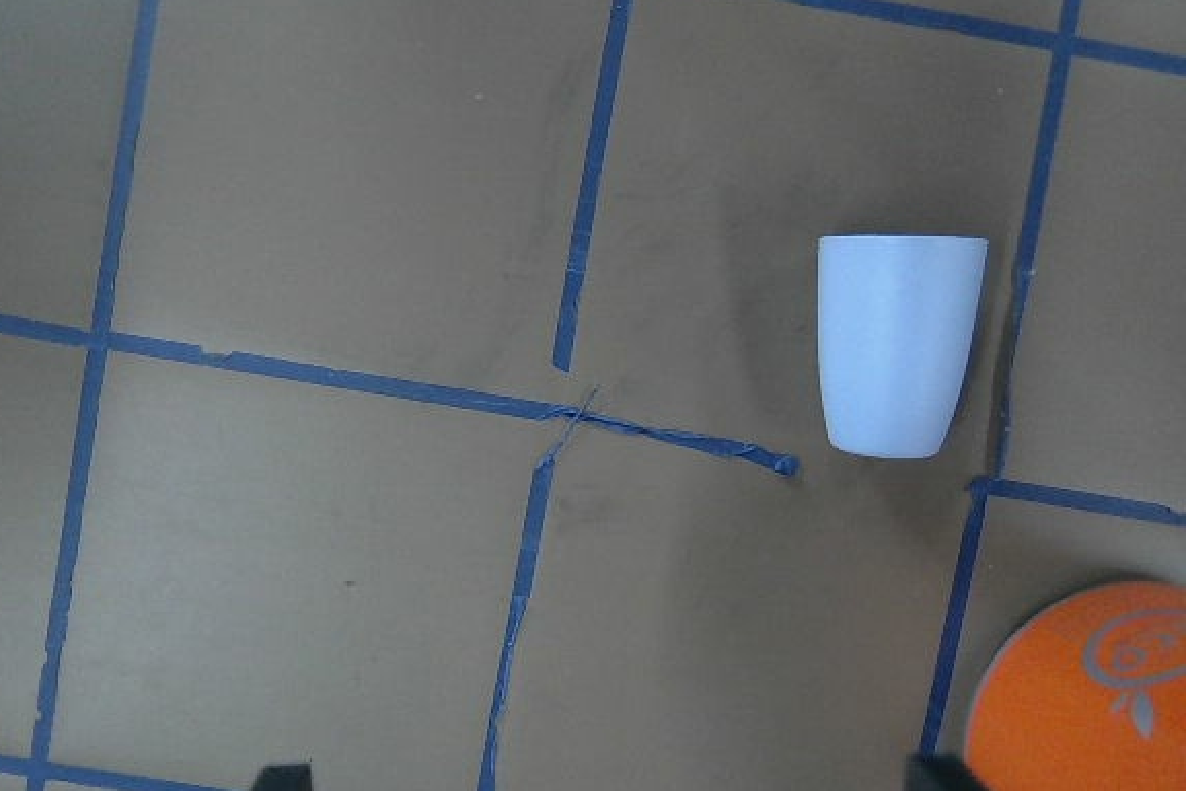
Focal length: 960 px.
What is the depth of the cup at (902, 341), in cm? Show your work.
Actual size ≈ 10.5 cm
Endpoints: (902, 237), (902, 457)
Size in pixels = 457 − 237 = 220 px
Distance = focal length × actual size / size in pixels = 960 × 10.5 / 220 = 45.8 cm
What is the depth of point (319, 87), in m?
0.500
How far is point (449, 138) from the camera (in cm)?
50.3
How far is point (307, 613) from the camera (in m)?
0.519
